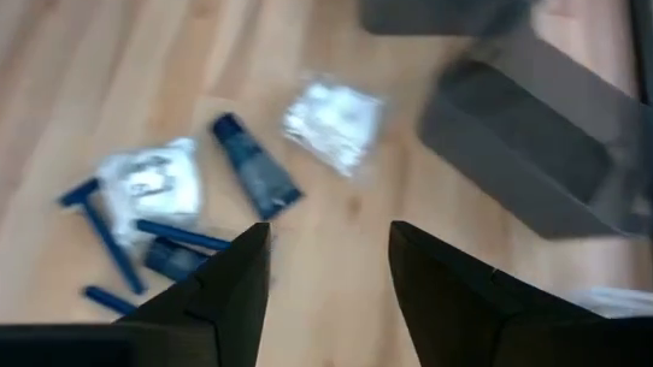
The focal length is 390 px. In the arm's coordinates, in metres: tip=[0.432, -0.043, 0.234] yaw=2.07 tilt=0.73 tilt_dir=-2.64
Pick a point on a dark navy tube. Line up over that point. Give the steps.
Dark navy tube: at (269, 187)
Going straight down, the gripper lands at: (313, 303)
Gap right in the image ≈ -0.039 m
Gap up in the image ≈ 0.099 m
Image right, in the arm's axes = (cos(yaw), sin(yaw)) = (cos(2.07), sin(2.07)) = (-0.479, 0.878)
Image up, in the arm's axes = (-sin(yaw), cos(yaw)) = (-0.878, -0.479)
Move = gap right * image right + gap up * image up = -0.039 * (-0.479, 0.878) + 0.099 * (-0.878, -0.479) = (-0.068, -0.082) m
Goal = tip + move = (0.432, -0.043) + (-0.068, -0.082) = (0.364, -0.125) m
Length of the move = sqrt((-0.068)^2 + (-0.082)^2) = 0.107 m
Lined up to begin with (within 0.02 m)? 0.107 >= 0.02, so no
